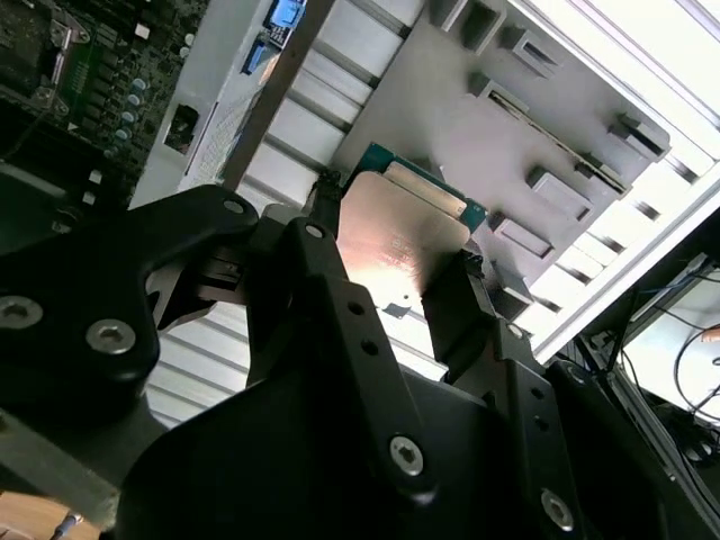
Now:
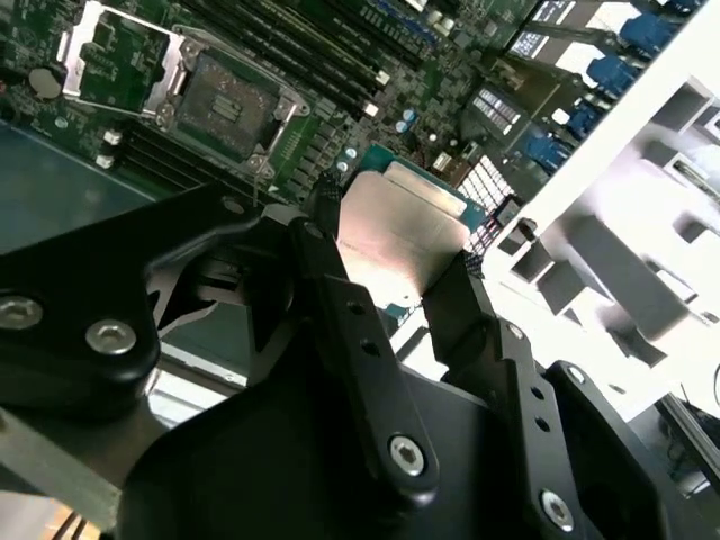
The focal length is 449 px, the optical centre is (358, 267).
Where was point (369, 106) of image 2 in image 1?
[138, 27]
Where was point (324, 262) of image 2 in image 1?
on the gripper
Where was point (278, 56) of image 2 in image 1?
out of view
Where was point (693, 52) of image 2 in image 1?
out of view
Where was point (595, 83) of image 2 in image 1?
out of view
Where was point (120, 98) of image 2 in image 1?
out of view
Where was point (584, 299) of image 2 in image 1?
hidden
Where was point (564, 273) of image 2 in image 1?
hidden
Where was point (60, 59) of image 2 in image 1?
out of view
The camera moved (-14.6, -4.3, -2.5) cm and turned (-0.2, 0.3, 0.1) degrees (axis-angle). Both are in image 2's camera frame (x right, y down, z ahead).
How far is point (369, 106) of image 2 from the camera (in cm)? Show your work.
Same point in image 1: (138, 27)
Lens distortion: small
Without the rotation = (138, 27) rotated by (0.2, -0.3, -0.1) degrees = (134, 25)
Parallax in x = 134 - 369 = -235 px
Pixels from centre = 134 - 358 = -224 px
Depth = (focal length × move right - pixels from centre × move ahead) / parallax = (449 × (-14.6) - (-224) × (-2.5)) / (-235) = (-6555.4 - 560) / (-235) = -7115.4 / (-235) = 30.3 cm
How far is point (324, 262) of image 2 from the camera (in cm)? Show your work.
Same point in image 1: it moves with the camera, so can't triangulate
Estimated depth ≈ 9.8 cm
